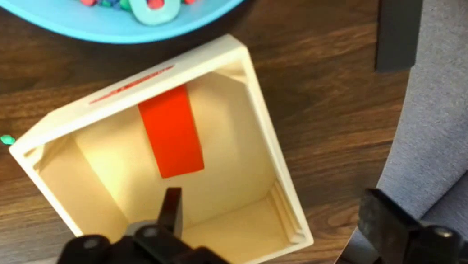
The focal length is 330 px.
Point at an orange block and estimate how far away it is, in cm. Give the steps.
Location: (173, 136)
Opposite edges: (149, 140), (195, 126)
Size in pixels = √((195 - 149)² + (140 - 126)²) = 48 px
Actual size ≈ 3.2 cm
Depth = focal length · actual size / size in pixels = 330 · 3.2 / 48 = 22.0 cm
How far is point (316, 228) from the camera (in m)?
0.283
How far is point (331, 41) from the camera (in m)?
0.215
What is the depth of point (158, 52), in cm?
21.3
